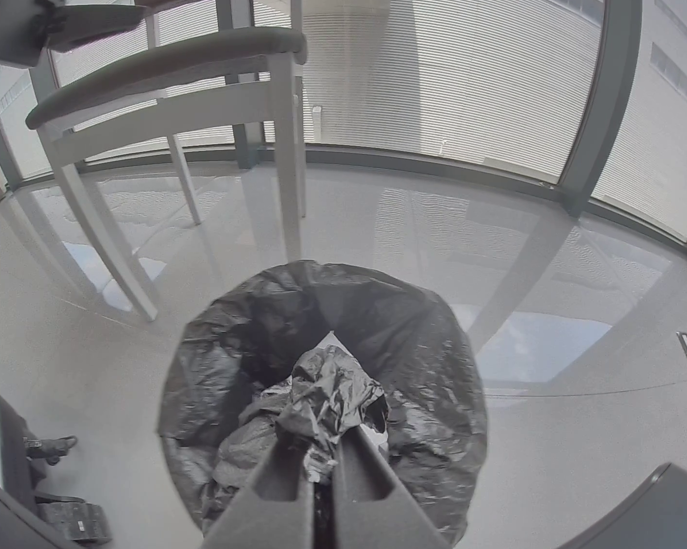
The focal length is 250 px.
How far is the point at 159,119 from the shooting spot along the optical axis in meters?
0.196

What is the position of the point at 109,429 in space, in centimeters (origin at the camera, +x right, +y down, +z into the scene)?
(-39.2, 26.8, 27.1)

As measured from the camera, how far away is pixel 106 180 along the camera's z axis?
97.6 centimetres

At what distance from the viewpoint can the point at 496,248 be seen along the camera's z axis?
2.217ft

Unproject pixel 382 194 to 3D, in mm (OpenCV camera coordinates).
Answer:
(137, -277, 847)

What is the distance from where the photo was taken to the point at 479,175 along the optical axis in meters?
0.946

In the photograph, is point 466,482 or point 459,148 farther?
point 459,148

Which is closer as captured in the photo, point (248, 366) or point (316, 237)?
point (248, 366)

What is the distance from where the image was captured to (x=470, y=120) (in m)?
0.877

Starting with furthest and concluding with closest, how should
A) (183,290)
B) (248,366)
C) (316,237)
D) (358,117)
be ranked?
(358,117) > (316,237) > (183,290) > (248,366)

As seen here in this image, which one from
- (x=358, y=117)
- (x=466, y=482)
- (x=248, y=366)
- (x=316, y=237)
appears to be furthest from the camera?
(x=358, y=117)

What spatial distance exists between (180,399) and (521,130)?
132.6 centimetres

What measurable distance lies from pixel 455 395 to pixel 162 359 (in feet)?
1.575

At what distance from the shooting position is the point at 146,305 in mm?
414

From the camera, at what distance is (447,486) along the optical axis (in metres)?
0.108

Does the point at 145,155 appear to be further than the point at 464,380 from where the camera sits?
Yes

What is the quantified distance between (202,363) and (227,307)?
5.1 centimetres

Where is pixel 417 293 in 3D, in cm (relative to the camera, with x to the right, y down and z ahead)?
(6.4, 1.6, 21.3)

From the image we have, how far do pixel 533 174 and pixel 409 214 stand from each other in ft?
2.489

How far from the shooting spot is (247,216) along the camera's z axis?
72.2 centimetres

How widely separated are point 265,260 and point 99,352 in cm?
43.8

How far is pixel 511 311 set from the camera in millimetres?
515

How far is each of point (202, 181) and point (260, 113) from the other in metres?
0.864
